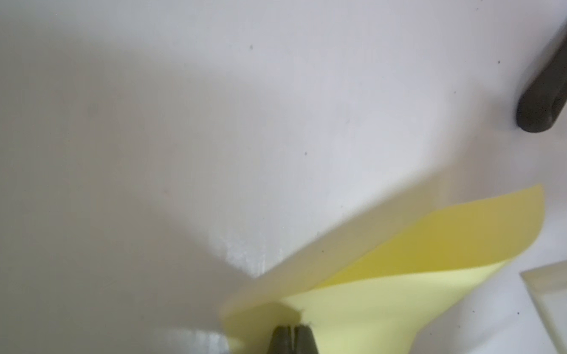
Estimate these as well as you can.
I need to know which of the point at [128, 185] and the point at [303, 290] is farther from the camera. the point at [303, 290]
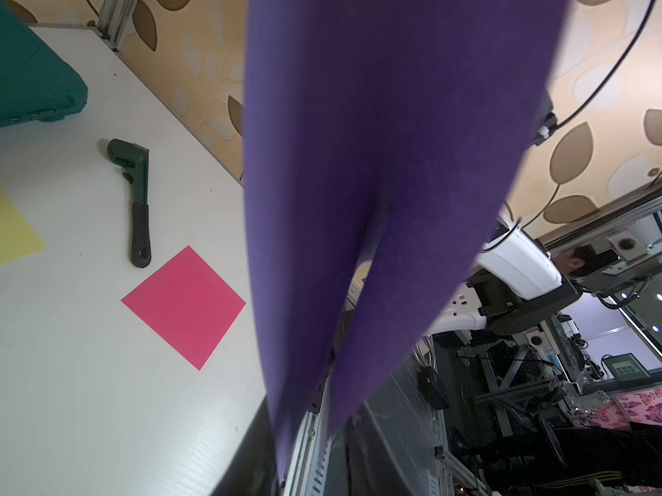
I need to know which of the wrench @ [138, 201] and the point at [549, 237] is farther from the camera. the point at [549, 237]
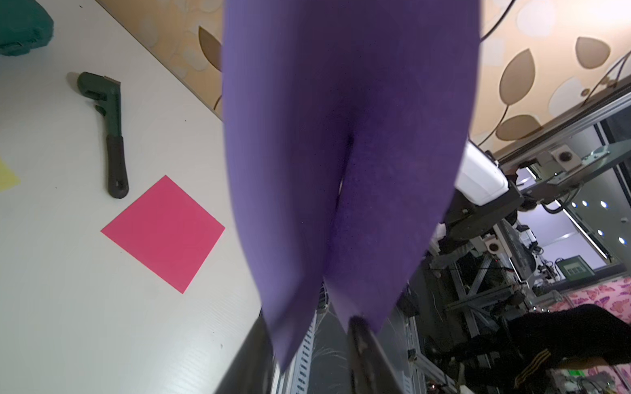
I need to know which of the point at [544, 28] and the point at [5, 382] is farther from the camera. the point at [544, 28]
